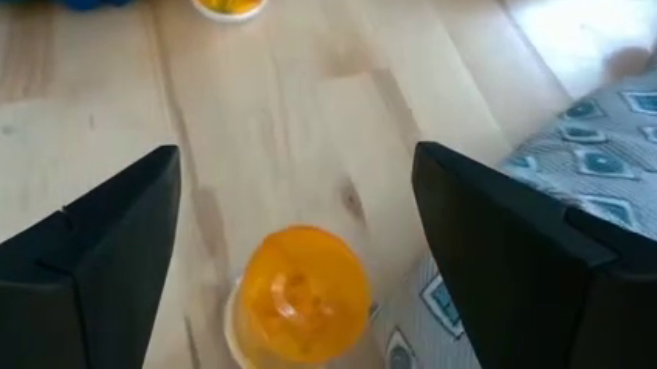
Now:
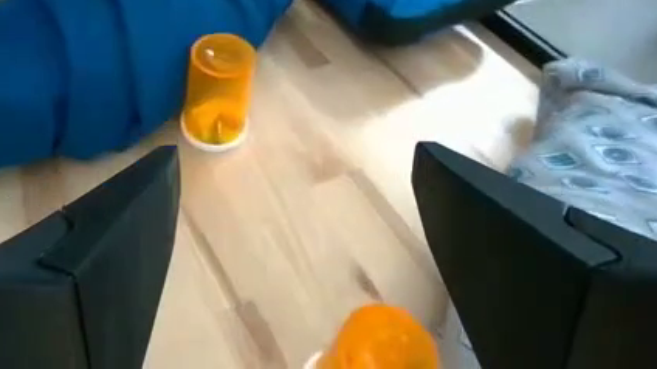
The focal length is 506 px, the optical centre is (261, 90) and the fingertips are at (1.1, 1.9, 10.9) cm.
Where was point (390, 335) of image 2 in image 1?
[319, 270]
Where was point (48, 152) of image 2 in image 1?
out of view
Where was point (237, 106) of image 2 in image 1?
out of view
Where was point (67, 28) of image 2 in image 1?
out of view
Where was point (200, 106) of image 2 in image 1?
out of view
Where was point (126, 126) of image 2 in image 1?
out of view
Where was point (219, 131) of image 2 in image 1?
out of view
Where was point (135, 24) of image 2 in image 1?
out of view
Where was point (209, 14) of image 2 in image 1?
out of view
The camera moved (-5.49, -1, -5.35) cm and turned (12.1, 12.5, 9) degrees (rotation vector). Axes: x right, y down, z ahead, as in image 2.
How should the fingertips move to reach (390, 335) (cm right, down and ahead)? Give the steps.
Match in image 1: (319, 270)
Lens distortion: small
Without the rotation = (319, 270) rotated by (-12.1, -12.5, -9) degrees = (248, 396)
Disparity in x = 248 - 390 = -142 px
Pixels from centre = 248 - 261 = -13 px
Depth = (focal length · move right - pixels from centre · move ahead) / disparity = (506 · (-5.49) - (-13) · (-5.35)) / (-142) = (-2777.94 - 69.55) / (-142) = -2847.49 / (-142) = 20.1 cm
Right of the camera = (x - centre x) · depth / focal length = (390 - 261) · 20.1 / 506 = 5.1 cm
Down from the camera = (y - centre y) · depth / focal length = (335 - 90) · 20.1 / 506 = 9.7 cm
From the fingertips = (right, down, depth) - fingertips = (5.1, 9.7, 20.1) - (1.1, 1.9, 10.9) = (4.0, 7.8, 9.2) cm
Would the fingertips close on that exact spot? no
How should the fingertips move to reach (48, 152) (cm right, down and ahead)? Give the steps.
Match in image 1: out of view, so can't triangulate
Estimated depth ≈ 27.9 cm
Right of the camera = (x - centre x) · depth / focal length = (48 - 261) · 27.9 / 506 = -11.7 cm
Down from the camera = (y - centre y) · depth / focal length = (152 - 90) · 27.9 / 506 = 3.4 cm
From the fingertips = (right, down, depth) - fingertips = (-11.7, 3.4, 27.9) - (1.1, 1.9, 10.9) = (-12.8, 1.5, 17.0) cm
Would the fingertips close on that exact spot? no
